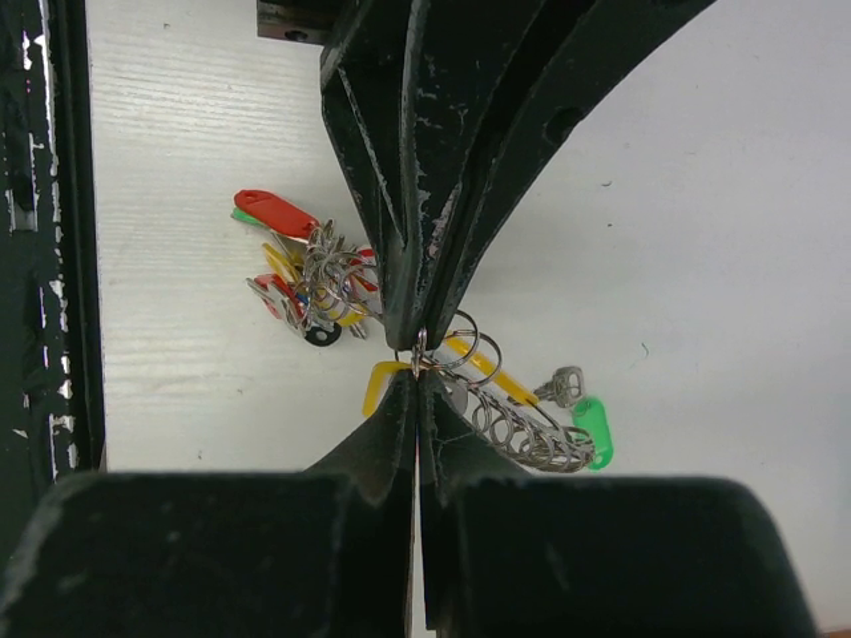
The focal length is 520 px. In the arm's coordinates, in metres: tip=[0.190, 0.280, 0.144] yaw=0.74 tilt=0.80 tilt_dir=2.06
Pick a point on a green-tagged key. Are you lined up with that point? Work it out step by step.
Green-tagged key: pixel (589, 412)
Where the gripper would land, going straight down: (360, 324)
Offset right in the image: about 0.141 m
Offset up in the image: about -0.059 m
Image right, in the arm's axes = (cos(yaw), sin(yaw)) = (cos(0.74), sin(0.74)) = (0.738, 0.674)
Image up, in the arm's axes = (-sin(yaw), cos(yaw)) = (-0.674, 0.738)
Move = offset right * image right + offset up * image up = 0.141 * (0.738, 0.674) + (-0.059) * (-0.674, 0.738) = (0.144, 0.051) m
New position = tip + move = (0.190, 0.280) + (0.144, 0.051) = (0.334, 0.331) m
Length of the move = sqrt(0.144^2 + 0.051^2) = 0.153 m
Lined up (within 0.02 m)? 0.153 >= 0.02, so no
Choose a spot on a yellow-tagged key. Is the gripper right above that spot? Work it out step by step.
Yellow-tagged key: pixel (503, 379)
Where the gripper would land, going straight down: (360, 324)
Offset right in the image: about 0.084 m
Offset up in the image: about -0.036 m
Image right, in the arm's axes = (cos(yaw), sin(yaw)) = (cos(0.74), sin(0.74)) = (0.738, 0.674)
Image up, in the arm's axes = (-sin(yaw), cos(yaw)) = (-0.674, 0.738)
Move = offset right * image right + offset up * image up = 0.084 * (0.738, 0.674) + (-0.036) * (-0.674, 0.738) = (0.086, 0.030) m
New position = tip + move = (0.190, 0.280) + (0.086, 0.030) = (0.276, 0.310) m
Length of the move = sqrt(0.086^2 + 0.030^2) = 0.091 m
Lined up (within 0.02 m)? 0.091 >= 0.02, so no
